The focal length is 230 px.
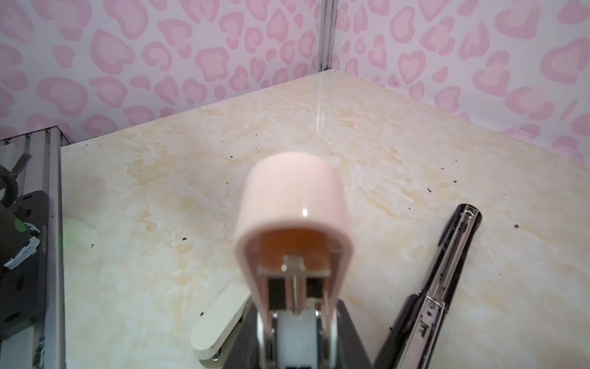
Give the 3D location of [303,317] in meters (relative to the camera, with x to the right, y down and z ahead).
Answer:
(0.003, 0.040, 0.074)

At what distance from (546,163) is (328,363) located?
0.537 m

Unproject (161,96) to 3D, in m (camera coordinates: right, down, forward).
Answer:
(-0.326, -0.201, 0.555)

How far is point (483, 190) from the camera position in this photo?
0.343 m

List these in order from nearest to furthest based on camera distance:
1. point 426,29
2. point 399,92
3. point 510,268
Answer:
1. point 510,268
2. point 426,29
3. point 399,92

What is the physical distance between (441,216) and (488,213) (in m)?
0.067

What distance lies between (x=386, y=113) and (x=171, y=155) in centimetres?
45.0

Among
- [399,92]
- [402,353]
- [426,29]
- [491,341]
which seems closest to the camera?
[402,353]

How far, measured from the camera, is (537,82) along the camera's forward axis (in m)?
0.420

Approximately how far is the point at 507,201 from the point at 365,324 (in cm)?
28.4

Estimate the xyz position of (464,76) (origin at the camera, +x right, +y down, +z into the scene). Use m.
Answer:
(0.373, -0.224, 0.503)

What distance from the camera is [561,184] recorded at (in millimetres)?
353

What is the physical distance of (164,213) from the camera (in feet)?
1.011

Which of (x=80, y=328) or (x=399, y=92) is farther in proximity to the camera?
(x=399, y=92)

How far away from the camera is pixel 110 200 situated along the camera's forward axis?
0.326m

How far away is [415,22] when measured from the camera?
0.540m

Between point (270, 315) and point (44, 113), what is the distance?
0.637 meters

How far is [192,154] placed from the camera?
402 mm

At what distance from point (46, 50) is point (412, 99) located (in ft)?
2.490

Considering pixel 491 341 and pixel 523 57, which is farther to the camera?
pixel 523 57

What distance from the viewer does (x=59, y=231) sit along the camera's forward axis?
28.7cm

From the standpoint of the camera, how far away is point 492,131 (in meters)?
0.463
